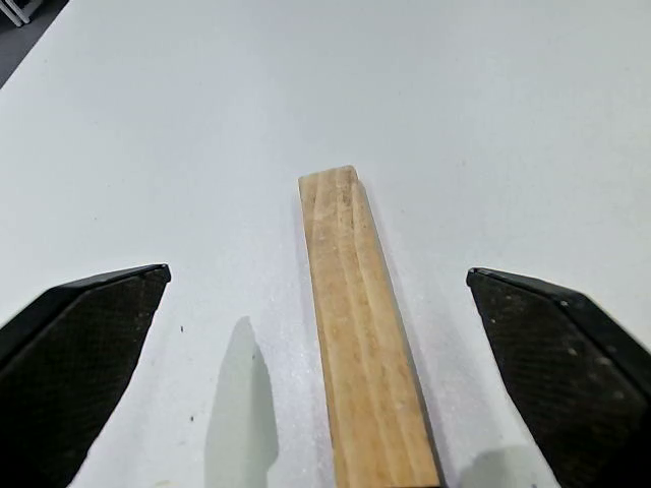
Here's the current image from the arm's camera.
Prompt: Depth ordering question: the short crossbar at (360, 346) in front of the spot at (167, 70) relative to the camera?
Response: Yes

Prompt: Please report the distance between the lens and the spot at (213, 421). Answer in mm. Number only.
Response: 106

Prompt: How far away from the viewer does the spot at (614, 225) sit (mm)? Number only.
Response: 108

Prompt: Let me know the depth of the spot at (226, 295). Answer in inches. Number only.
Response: 5.1

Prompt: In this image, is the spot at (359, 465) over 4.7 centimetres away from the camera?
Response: Yes

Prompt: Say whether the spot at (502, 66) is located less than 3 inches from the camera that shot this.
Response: No

